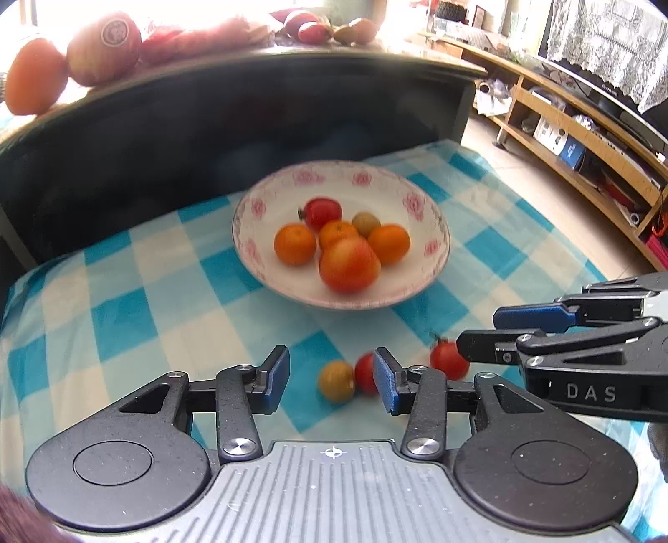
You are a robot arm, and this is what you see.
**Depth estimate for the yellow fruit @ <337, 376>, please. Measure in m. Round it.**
0.18m

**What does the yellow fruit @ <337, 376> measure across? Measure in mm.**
23mm

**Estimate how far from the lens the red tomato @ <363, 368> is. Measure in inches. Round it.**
8in

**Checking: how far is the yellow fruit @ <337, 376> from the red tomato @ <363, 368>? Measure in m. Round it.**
0.02m

